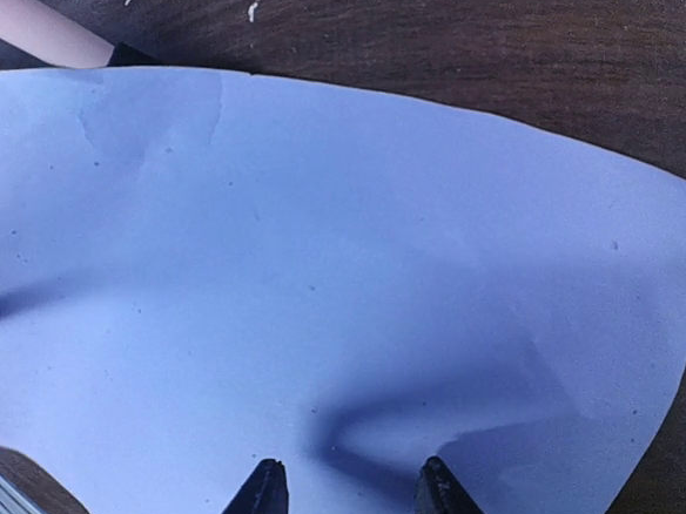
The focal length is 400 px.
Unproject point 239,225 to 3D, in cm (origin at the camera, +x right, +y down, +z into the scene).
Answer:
(-2.7, -0.8, 10.2)

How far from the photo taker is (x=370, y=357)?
0.093m

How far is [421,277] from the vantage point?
8.8cm

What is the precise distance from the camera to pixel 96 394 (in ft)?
0.424

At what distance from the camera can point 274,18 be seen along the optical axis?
9.7 cm

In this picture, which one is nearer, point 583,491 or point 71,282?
point 583,491

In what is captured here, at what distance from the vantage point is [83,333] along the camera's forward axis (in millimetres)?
128

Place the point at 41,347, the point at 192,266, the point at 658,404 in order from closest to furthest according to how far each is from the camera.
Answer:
the point at 658,404
the point at 192,266
the point at 41,347

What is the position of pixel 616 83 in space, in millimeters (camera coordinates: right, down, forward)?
(62, -40, 70)

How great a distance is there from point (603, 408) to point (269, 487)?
0.258ft

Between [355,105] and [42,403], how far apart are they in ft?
0.595

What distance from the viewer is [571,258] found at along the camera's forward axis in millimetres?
77

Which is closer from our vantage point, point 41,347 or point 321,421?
point 321,421

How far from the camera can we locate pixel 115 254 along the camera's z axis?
11.9 centimetres

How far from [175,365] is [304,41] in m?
0.101

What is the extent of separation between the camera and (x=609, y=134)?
0.235 ft

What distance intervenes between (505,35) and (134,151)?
0.361ft

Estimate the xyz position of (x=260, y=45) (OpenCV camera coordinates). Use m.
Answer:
(-0.023, -0.059, 0.099)

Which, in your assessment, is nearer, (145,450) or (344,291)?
(344,291)

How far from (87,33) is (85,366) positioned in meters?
0.119

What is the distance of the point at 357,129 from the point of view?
91mm

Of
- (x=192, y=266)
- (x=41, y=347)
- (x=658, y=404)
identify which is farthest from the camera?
(x=41, y=347)

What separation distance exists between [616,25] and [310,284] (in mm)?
100
